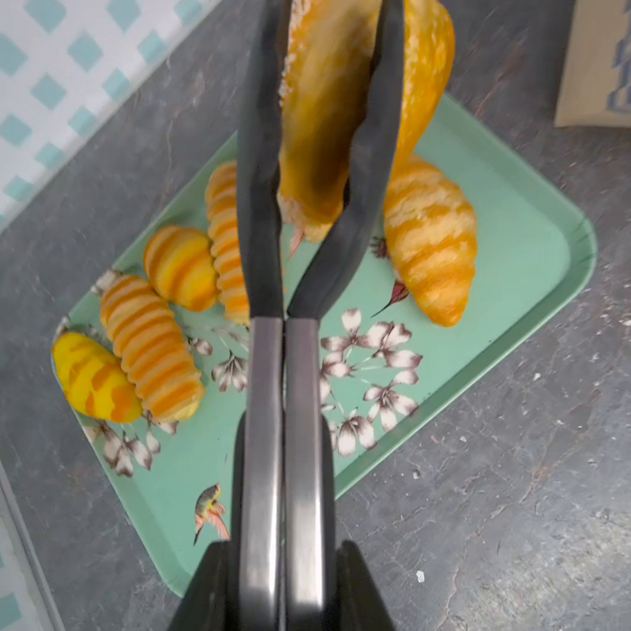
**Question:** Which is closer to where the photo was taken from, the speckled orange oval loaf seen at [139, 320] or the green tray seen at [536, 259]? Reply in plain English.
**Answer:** Looking at the speckled orange oval loaf seen at [139, 320] and the green tray seen at [536, 259], the camera sits closer to the green tray.

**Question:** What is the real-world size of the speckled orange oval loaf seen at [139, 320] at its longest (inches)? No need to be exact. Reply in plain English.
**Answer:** In the real world, the longest dimension of the speckled orange oval loaf seen at [139, 320] is about 6 inches.

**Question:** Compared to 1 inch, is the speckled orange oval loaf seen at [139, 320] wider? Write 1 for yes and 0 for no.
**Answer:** 1

